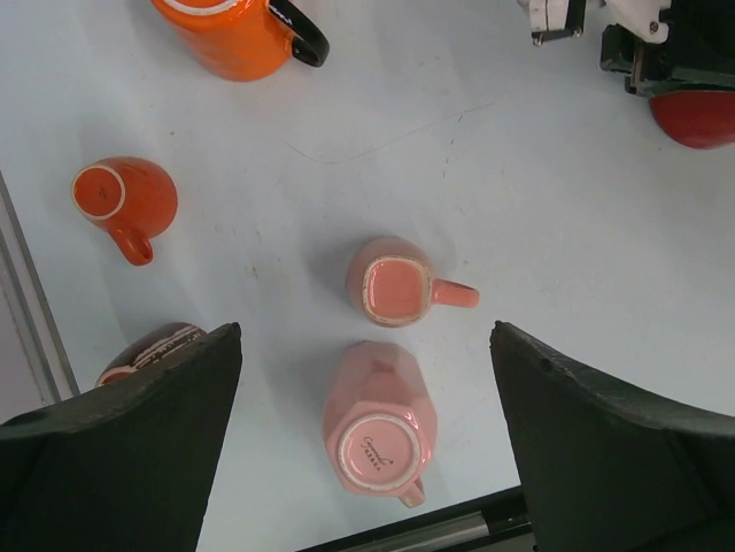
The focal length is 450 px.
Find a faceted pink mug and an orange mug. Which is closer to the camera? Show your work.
Faceted pink mug: at (379, 431), depth ≈ 25.9 cm
Orange mug: at (236, 35), depth ≈ 28.6 cm
Compare the depths: 25.9 < 28.6
Closer to the camera: faceted pink mug
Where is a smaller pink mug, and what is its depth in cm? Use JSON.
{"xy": [394, 284], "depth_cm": 27.5}
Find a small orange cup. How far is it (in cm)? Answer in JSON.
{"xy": [124, 198], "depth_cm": 30.6}
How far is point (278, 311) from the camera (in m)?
0.366
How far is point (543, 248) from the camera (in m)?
0.362
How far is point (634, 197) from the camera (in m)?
0.359
